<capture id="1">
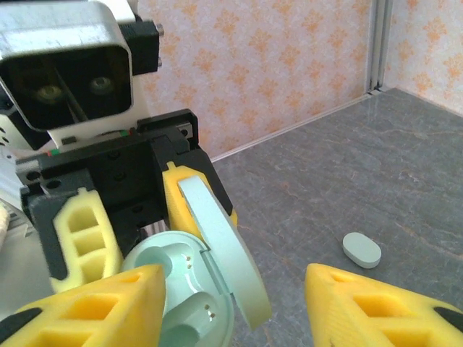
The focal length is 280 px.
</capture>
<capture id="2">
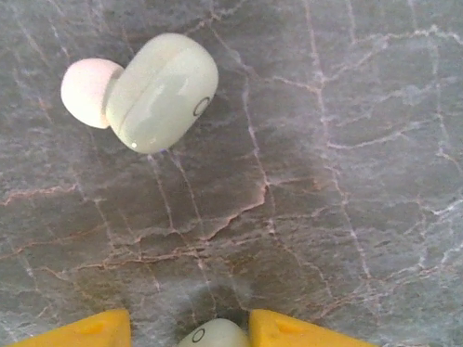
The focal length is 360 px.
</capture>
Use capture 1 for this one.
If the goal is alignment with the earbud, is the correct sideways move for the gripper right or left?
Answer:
right
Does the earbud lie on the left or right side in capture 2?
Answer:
left
